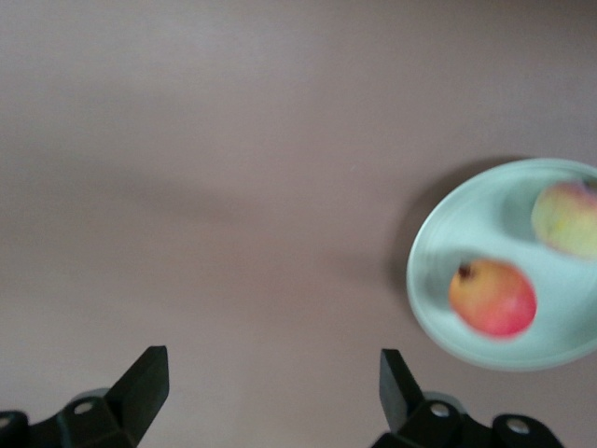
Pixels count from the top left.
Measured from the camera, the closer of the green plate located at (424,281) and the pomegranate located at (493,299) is the pomegranate.
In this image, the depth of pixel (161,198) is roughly forty-two centimetres.
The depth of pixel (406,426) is ten centimetres.
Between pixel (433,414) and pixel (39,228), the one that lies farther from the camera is pixel (39,228).
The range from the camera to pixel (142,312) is forty-eight centimetres.
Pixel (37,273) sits forty-eight centimetres from the camera.
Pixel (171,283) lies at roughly forty-six centimetres from the camera.
